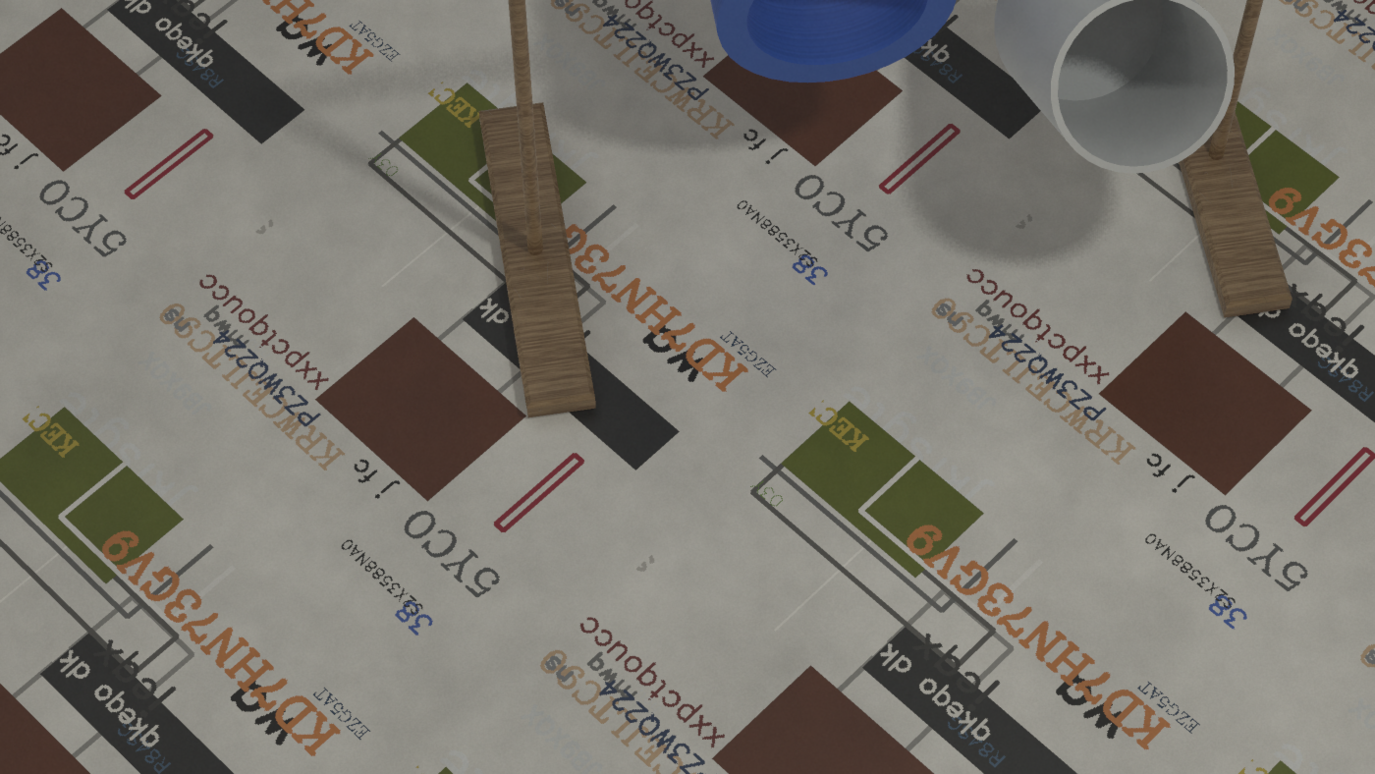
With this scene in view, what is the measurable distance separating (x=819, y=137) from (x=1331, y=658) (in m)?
0.339

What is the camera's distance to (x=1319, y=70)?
1509mm

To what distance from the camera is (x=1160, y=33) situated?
1.394 meters

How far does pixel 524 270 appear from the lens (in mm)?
1439

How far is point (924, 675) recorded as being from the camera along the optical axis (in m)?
1.353

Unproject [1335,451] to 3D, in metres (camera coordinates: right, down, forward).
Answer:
(0.283, 0.028, 1.407)

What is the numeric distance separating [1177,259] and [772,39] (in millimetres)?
230

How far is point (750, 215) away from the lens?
1468 millimetres

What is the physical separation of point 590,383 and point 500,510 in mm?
70

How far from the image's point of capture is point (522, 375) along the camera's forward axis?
4.639 ft

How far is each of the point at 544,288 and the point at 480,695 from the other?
195 mm

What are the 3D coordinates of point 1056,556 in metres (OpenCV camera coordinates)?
(0.158, 0.073, 1.381)

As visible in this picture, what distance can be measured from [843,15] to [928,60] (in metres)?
0.149

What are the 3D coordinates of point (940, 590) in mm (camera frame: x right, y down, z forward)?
(108, 87, 1373)

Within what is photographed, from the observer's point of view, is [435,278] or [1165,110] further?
[435,278]

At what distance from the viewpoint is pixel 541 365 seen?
1415 millimetres

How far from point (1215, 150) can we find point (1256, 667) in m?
0.250

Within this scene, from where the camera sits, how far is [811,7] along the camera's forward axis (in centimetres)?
137.4

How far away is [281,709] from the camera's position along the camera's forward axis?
134.5cm
